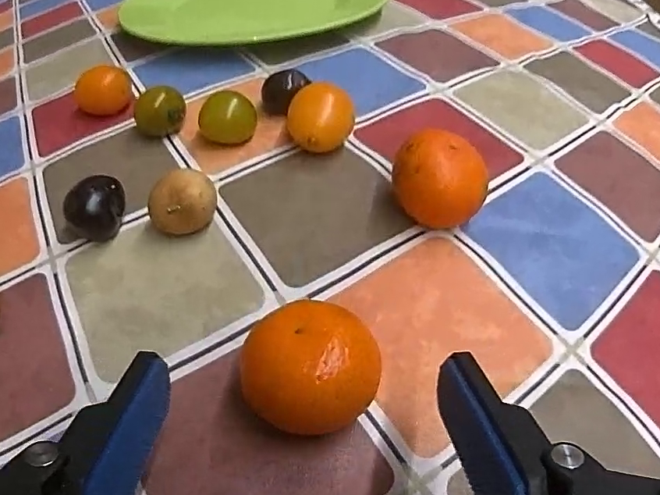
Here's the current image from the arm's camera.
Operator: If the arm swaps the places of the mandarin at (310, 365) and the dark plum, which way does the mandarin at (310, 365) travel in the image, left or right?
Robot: left
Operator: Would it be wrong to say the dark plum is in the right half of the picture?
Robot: yes
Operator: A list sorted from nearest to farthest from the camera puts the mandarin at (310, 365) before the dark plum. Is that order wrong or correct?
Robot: correct
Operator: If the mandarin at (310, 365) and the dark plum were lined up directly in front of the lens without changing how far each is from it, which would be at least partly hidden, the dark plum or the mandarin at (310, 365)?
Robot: the dark plum
